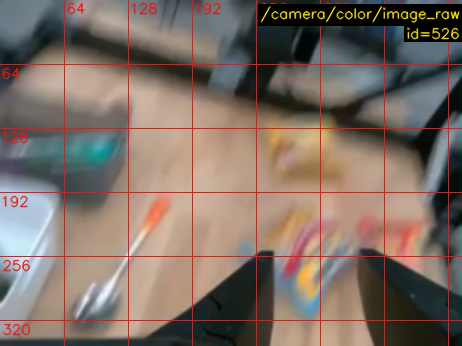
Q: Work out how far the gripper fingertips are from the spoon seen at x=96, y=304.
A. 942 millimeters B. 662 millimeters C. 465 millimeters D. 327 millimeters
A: D. 327 millimeters
